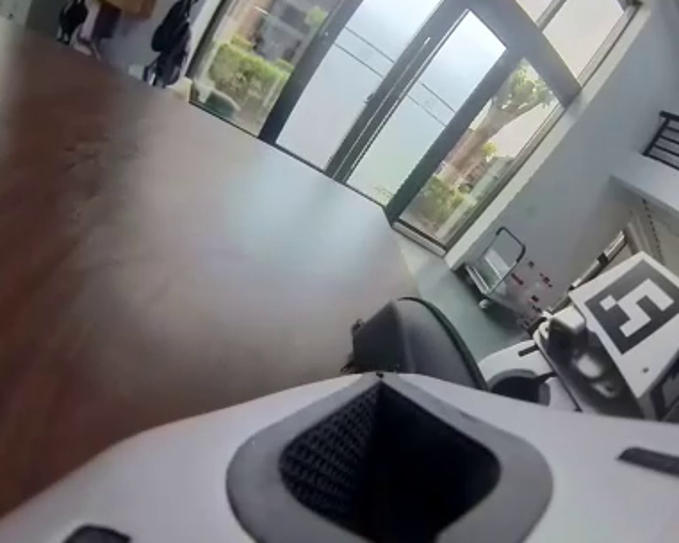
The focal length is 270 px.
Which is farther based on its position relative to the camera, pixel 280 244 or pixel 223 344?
pixel 280 244

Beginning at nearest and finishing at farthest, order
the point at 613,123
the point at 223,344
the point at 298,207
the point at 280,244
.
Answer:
1. the point at 223,344
2. the point at 280,244
3. the point at 298,207
4. the point at 613,123

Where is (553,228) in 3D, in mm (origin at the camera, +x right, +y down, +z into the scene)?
(2726, -499, 2784)

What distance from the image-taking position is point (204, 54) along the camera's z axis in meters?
1.954

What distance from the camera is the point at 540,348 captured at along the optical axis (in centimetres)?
16.4

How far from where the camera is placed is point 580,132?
2.043m

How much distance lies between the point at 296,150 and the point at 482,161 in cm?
204.4

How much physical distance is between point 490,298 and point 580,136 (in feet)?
7.066

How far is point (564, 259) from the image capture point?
3.076m

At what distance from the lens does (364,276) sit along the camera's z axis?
35.3cm

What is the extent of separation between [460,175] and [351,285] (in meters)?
2.959

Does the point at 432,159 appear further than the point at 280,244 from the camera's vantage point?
Yes

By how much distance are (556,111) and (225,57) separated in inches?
141.10

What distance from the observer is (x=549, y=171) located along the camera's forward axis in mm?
2346

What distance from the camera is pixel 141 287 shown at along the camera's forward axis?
0.176m

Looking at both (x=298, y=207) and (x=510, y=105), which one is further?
(x=510, y=105)

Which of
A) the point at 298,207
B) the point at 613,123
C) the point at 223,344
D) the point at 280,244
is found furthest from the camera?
the point at 613,123

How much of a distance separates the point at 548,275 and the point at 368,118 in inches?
128.36

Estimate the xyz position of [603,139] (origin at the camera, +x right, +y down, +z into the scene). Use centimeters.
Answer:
(308.7, -150.4, 204.9)

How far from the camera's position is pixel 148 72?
4.889 feet

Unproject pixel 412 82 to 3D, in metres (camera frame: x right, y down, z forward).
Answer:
(0.664, -1.806, 2.135)

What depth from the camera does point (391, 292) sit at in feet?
1.169

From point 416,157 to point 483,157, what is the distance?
31.84 inches
